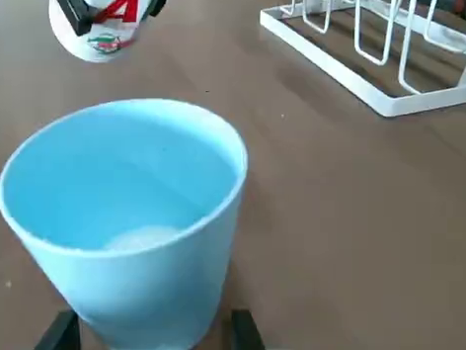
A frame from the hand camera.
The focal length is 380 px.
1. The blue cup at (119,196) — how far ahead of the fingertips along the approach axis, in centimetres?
1.1 centimetres or so.
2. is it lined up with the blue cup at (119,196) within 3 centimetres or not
No.
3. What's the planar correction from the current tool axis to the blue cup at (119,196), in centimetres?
You'd move 1.6 centimetres to the left and 5.0 centimetres up.
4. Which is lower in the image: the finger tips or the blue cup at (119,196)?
The finger tips are lower in the image.
